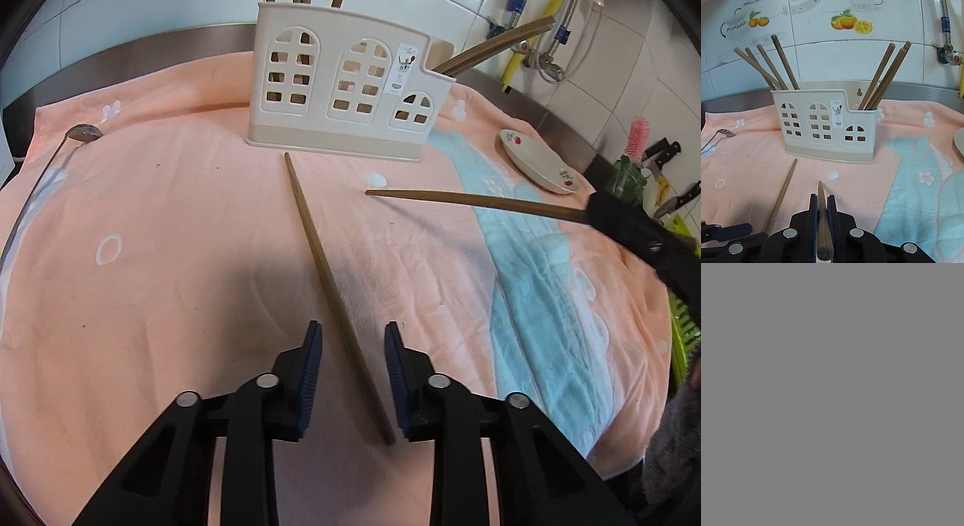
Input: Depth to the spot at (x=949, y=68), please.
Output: 0.369 m.
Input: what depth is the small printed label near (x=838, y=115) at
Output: 0.288 m.
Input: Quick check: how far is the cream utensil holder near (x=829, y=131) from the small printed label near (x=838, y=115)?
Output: 0.036 m.
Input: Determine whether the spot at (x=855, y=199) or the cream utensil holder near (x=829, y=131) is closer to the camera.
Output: The spot at (x=855, y=199).
